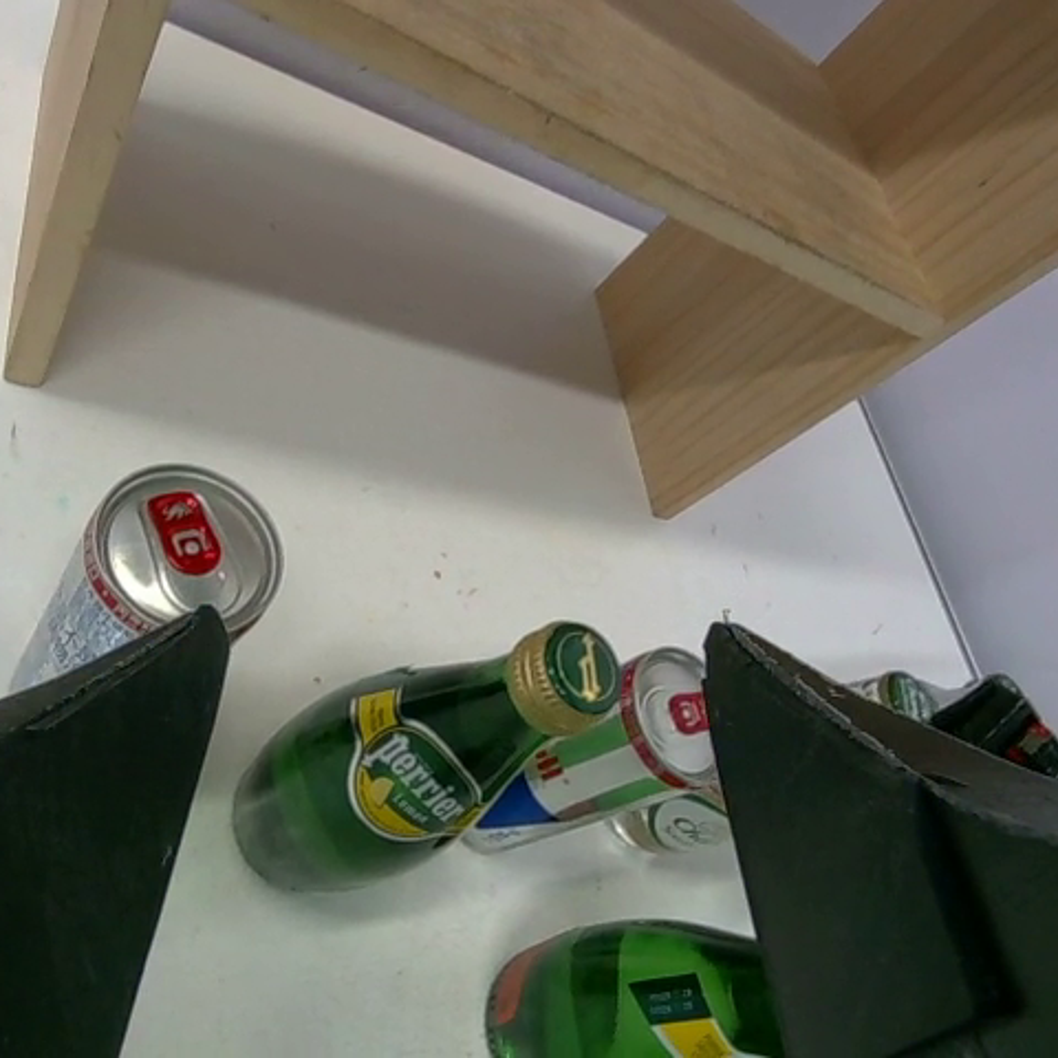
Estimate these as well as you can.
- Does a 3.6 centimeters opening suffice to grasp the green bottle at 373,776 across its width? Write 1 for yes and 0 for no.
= 0
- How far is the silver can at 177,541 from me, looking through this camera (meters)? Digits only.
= 0.229
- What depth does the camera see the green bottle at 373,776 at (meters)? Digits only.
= 0.259
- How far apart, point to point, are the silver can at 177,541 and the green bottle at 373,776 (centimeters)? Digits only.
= 9.1
